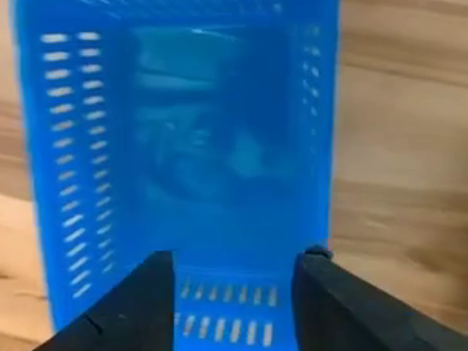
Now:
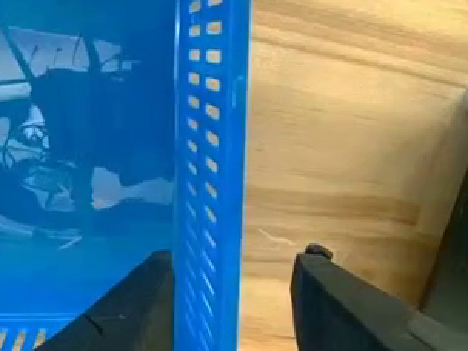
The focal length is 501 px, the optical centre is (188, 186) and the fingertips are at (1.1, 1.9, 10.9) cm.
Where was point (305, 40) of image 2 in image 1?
[401, 67]
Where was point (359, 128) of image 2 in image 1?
[447, 137]
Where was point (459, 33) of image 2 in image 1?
out of view
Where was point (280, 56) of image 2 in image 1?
[380, 79]
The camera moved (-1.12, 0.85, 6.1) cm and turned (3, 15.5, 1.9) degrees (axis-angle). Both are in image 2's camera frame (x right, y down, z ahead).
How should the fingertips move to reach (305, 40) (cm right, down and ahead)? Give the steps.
Match in image 1: (401, 67)
Lens distortion: small
Without the rotation = (401, 67) rotated by (-3, -15.5, -1.9) degrees = (250, 98)
Shift in y = 98 - 40 = 58 px
Pixels from centre = 98 - 186 = -88 px
Depth = (focal length · move down - pixels from centre · move ahead) / shift = (501 · 0.85 - (-88) · 6.1) / 58 = (425.85 - (-536.8)) / 58 = 962.65 / 58 = 16.6 cm
Right of the camera = (x - centre x) · depth / focal length = (305 - 188) · 16.6 / 501 = 3.9 cm
Down from the camera = (y - centre y) · depth / focal length = (40 - 186) · 16.6 / 501 = -4.8 cm
From the fingertips = (right, down, depth) - fingertips = (3.9, -4.8, 16.6) - (1.1, 1.9, 10.9) = (2.8, -6.7, 5.7) cm
Between the fingers? no
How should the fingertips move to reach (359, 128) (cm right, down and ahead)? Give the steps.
Match in image 1: (447, 137)
Lens distortion: small
Without the rotation = (447, 137) rotated by (-3, -15.5, -1.9) degrees = (291, 161)
Shift in x = 291 - 359 = -68 px
Pixels from centre = 291 - 188 = 103 px
Depth = (focal length · move right - pixels from centre · move ahead) / shift = (501 · (-1.12) - 103 · 6.1) / (-68) = (-561.12 - 628.3) / (-68) = -1189.42 / (-68) = 17.5 cm
Right of the camera = (x - centre x) · depth / focal length = (359 - 188) · 17.5 / 501 = 6.0 cm
Down from the camera = (y - centre y) · depth / focal length = (128 - 186) · 17.5 / 501 = -2.0 cm
From the fingertips = (right, down, depth) - fingertips = (6.0, -2.0, 17.5) - (1.1, 1.9, 10.9) = (4.9, -3.9, 6.6) cm
Between the fingers? no
